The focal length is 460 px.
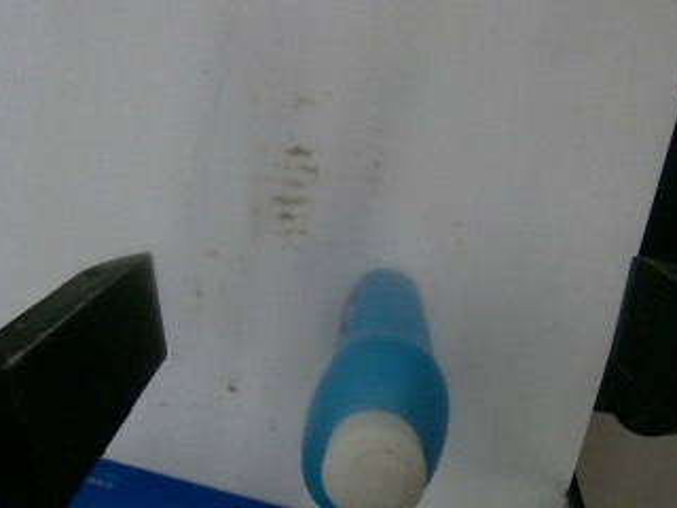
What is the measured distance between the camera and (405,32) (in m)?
0.300

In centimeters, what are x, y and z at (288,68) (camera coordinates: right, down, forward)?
(-3.4, -12.5, 31.0)

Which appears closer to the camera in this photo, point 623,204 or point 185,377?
point 623,204

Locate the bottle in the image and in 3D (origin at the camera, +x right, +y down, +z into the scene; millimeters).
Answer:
(379,394), at (14, 47, 154)

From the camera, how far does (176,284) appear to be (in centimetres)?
33.8

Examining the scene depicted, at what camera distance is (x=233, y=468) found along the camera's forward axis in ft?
1.160

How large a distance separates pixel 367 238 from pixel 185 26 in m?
0.191

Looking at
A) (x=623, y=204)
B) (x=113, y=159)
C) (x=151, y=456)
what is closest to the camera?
(x=623, y=204)

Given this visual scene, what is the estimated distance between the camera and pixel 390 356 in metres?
0.164

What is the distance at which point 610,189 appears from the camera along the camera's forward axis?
0.302m

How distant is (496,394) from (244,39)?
0.304 meters

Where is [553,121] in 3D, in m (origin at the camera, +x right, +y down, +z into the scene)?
(0.141, -0.087, 0.299)

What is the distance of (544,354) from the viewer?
1.051 feet

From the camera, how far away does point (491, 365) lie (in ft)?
1.065

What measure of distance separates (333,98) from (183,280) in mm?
168

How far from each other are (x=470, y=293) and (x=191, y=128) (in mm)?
226

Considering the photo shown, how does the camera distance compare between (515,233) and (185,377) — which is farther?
(185,377)

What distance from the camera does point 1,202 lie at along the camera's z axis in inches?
13.47
